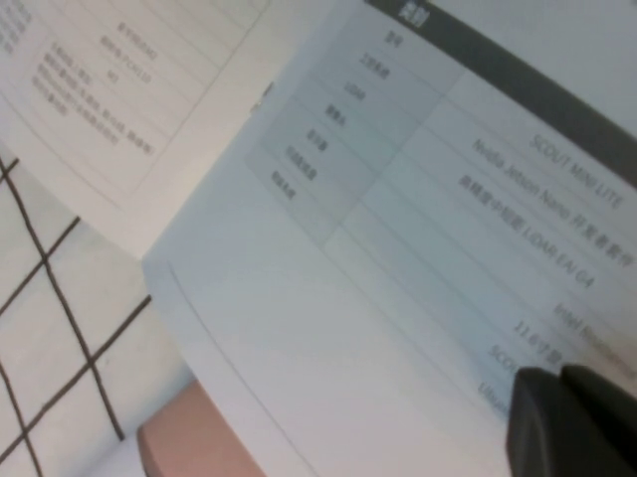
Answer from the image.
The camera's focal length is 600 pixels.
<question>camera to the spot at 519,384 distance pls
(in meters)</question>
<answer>~0.113 metres</answer>
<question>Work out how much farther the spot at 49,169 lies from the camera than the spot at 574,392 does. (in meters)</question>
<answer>~0.119 metres</answer>
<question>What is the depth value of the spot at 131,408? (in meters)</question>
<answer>~0.214 metres</answer>
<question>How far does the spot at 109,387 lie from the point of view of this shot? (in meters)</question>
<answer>~0.220 metres</answer>
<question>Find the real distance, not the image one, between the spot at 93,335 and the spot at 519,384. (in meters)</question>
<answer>~0.167 metres</answer>
